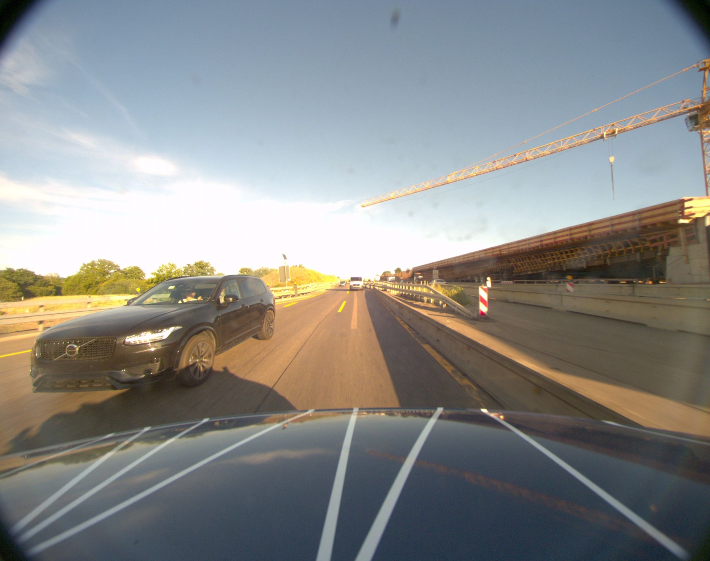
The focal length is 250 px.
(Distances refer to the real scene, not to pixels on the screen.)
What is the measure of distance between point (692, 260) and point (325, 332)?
23.9m

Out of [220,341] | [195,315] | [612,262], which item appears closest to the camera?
[195,315]

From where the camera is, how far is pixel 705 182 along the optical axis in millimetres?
34249

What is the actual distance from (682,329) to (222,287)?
1095 centimetres

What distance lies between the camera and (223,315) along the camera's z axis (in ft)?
15.2

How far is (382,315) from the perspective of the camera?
11.6m

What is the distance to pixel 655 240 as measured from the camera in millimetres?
19840

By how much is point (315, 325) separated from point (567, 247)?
2893cm

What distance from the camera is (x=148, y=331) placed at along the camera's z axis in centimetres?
344

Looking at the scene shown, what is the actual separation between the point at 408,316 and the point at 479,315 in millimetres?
4435

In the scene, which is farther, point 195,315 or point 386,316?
point 386,316

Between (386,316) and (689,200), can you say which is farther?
(689,200)

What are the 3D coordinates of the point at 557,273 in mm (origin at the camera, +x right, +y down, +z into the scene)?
(22843, -1083, 28269)

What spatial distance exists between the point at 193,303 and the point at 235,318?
1.47m

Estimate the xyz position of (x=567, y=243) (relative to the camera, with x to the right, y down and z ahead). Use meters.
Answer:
(20.21, -3.81, 23.89)

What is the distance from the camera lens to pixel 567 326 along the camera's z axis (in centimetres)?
809

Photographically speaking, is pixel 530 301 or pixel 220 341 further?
pixel 530 301

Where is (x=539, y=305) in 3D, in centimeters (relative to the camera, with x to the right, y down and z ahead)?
(891, 108, 1215)

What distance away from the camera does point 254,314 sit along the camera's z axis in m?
5.98

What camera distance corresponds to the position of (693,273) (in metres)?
15.8

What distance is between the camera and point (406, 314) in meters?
9.01

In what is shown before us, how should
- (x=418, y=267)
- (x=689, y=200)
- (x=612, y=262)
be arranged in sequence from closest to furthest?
(x=689, y=200)
(x=612, y=262)
(x=418, y=267)

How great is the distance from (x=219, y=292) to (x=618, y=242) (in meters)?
30.2
